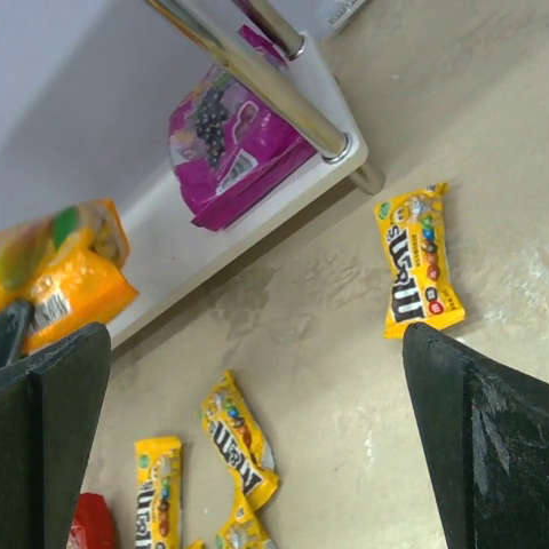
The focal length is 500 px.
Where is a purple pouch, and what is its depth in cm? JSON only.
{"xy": [237, 149], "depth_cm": 43.8}
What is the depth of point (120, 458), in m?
0.590
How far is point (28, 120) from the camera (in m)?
0.669
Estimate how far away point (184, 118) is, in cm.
50.8
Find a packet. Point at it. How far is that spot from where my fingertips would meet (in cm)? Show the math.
Where the fingertips would meet: at (256, 333), depth: about 15.0 cm
Packet: at (230, 426), depth: about 45.4 cm
Forward = object depth - fingertip depth = 45.4 - 15.0 = 30.4 cm
Right of the fingertips: about -2.7 cm
Down from the fingertips: about 11.6 cm
Total distance = sqrt(forward^2 + right^2 + down^2) = sqrt(30.4^2 + (-2.7)^2 + 11.6^2) = 32.6 cm
